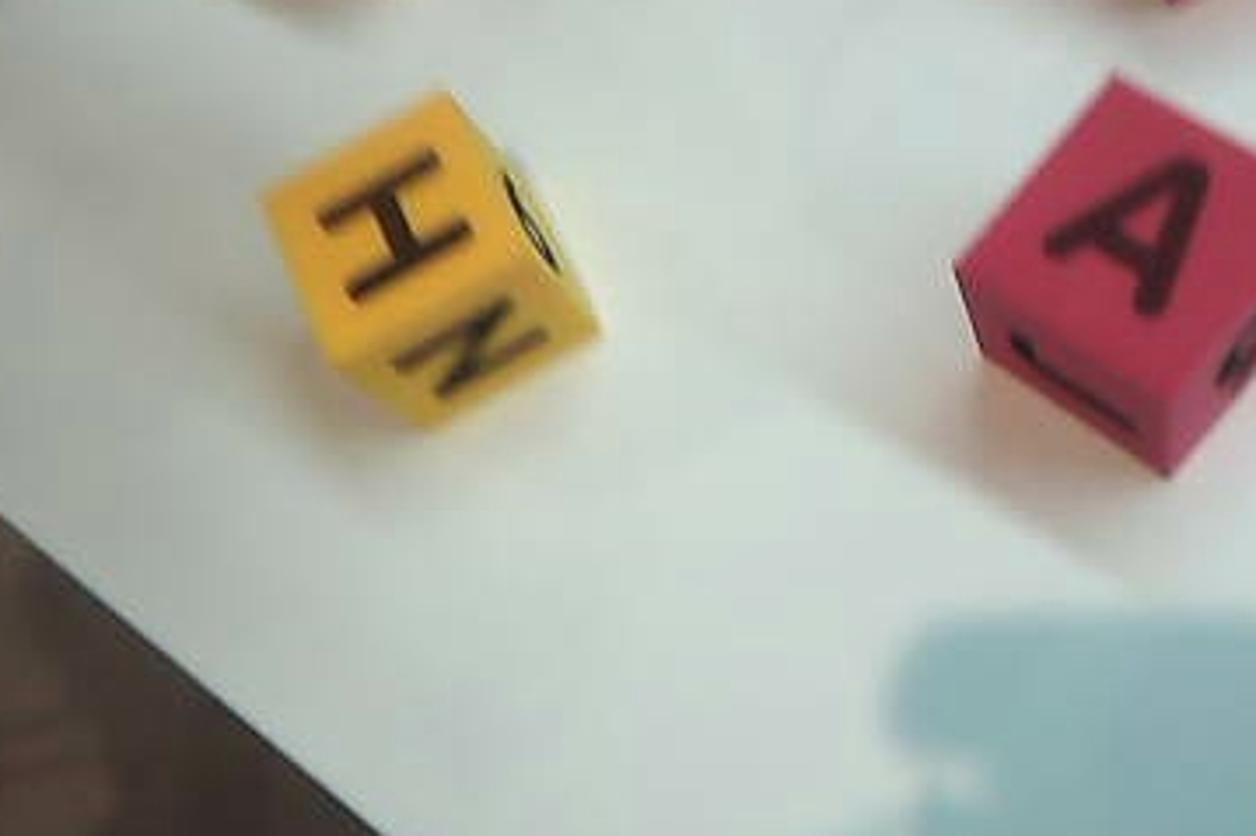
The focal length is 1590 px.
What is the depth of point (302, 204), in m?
0.355
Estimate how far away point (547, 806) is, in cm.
34.9
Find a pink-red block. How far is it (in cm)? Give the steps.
Position in the image: (1152, 260)
Opposite edges: (1045, 394), (1247, 147)
Size in pixels = sqrt((1247 - 1045)^2 + (394 - 147)^2) = 319 px
True size ≈ 6.3 cm
Depth = focal length * true size / size in pixels = 1590 * 6.3 / 319 = 31.4 cm
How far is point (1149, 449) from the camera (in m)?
0.324
